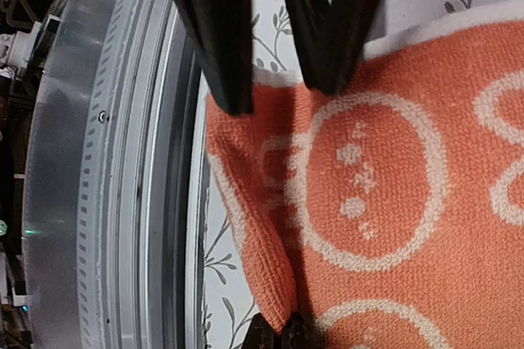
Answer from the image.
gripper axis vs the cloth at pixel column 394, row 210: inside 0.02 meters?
no
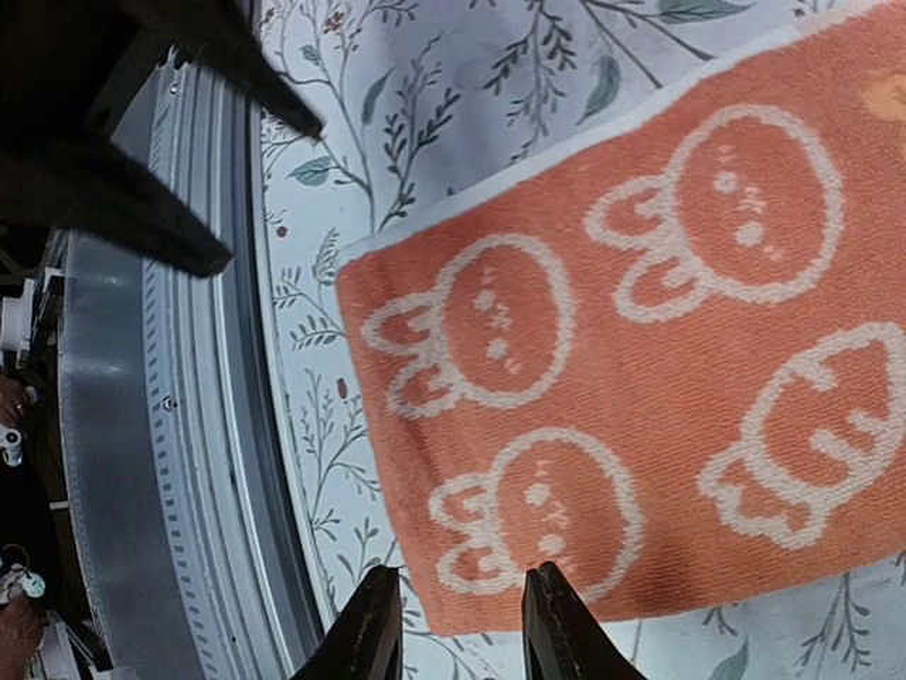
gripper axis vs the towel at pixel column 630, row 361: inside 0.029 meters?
no
